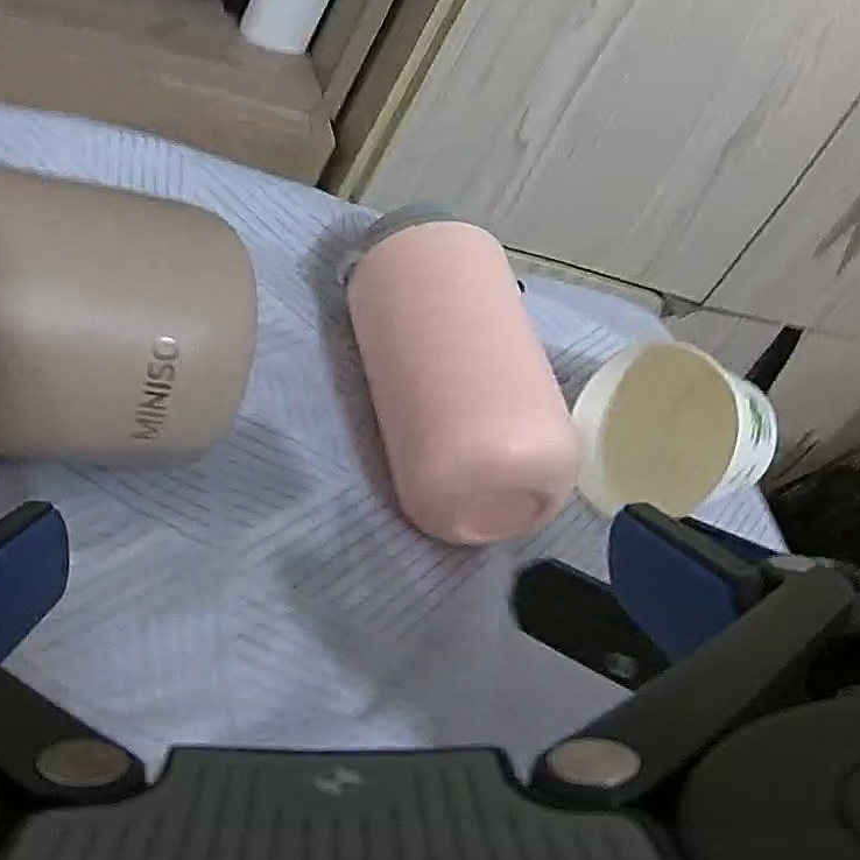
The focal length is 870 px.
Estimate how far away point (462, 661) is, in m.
0.246
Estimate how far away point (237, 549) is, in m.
0.243
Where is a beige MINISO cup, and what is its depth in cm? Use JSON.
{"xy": [14, 311], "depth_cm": 19.1}
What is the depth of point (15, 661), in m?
0.191
